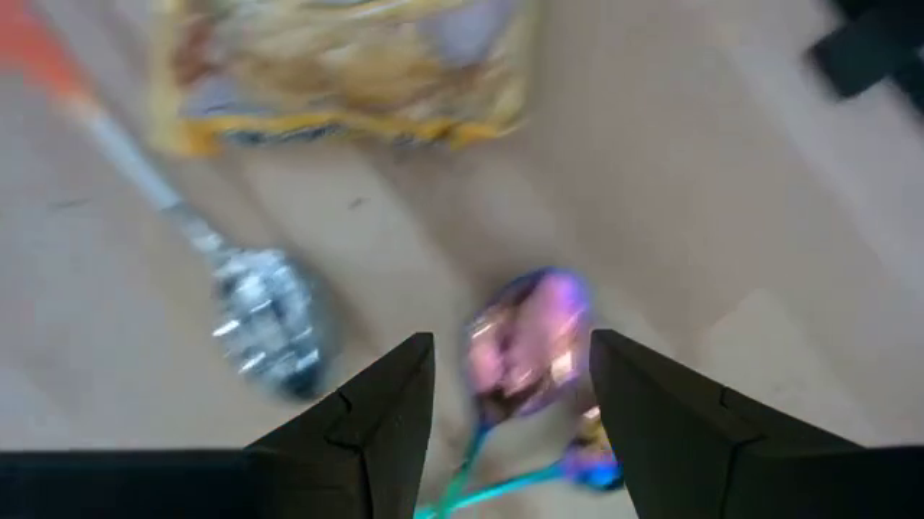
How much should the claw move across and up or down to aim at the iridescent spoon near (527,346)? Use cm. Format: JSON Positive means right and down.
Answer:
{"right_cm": 1.1, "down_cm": 2.8}
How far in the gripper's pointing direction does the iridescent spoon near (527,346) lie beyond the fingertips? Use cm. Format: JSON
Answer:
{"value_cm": 4.8}
